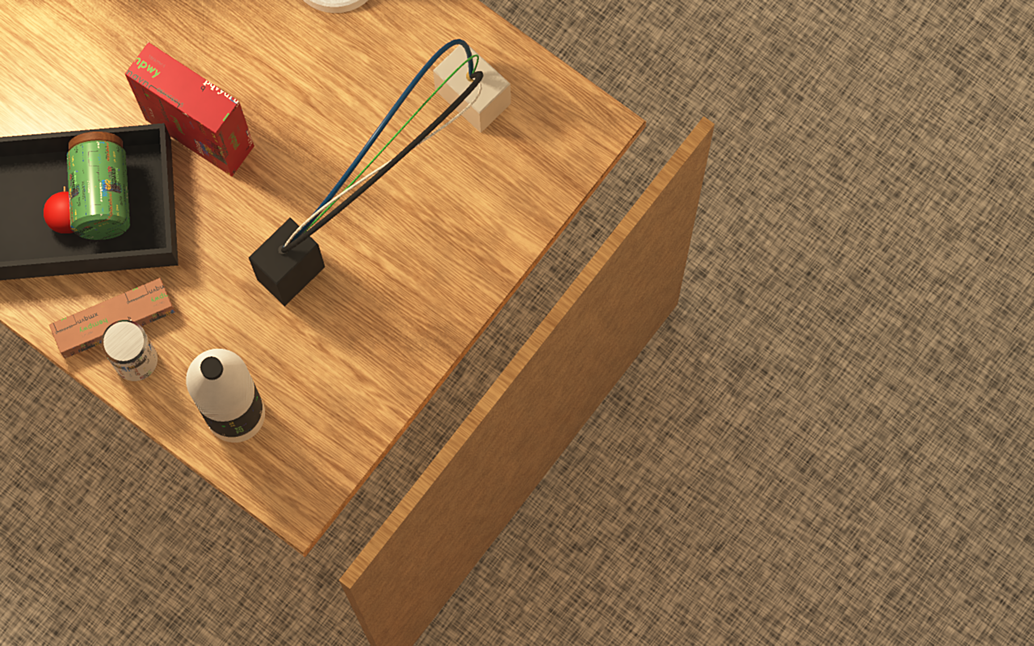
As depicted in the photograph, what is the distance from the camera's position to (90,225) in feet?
13.109

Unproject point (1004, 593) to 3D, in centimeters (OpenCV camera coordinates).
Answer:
(87.1, 48.4, 488.5)

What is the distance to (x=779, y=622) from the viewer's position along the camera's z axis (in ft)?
15.996

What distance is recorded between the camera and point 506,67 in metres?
4.165

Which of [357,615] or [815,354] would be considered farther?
[815,354]

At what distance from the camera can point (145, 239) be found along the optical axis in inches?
161.49

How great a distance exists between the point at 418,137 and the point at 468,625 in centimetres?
132.7

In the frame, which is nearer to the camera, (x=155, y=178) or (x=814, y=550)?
(x=155, y=178)

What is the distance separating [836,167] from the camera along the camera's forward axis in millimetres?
5075

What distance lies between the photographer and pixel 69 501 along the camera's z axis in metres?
4.937

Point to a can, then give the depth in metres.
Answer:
(129, 350), 3.939 metres

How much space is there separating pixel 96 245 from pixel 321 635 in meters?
1.065

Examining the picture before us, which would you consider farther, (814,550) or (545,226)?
(814,550)

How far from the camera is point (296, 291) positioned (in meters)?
4.066

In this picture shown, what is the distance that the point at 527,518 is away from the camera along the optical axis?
16.153 ft

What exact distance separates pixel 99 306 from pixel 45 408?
3.227 ft

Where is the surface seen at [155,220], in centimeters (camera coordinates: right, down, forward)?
(-54.3, -15.3, 410.9)

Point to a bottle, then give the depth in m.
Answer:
(225,395), 3.786 m

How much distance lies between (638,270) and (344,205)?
2.022 ft
